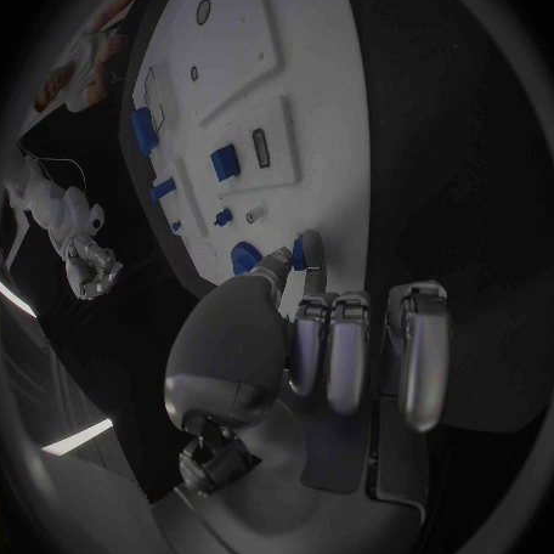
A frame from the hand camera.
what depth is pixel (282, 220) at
151 mm.
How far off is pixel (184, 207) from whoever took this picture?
The camera is 235 mm from pixel (184, 207).
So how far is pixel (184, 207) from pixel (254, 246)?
Roughly 141 mm in a straight line.
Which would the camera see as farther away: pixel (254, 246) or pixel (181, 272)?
Pixel (181, 272), it's more distant.
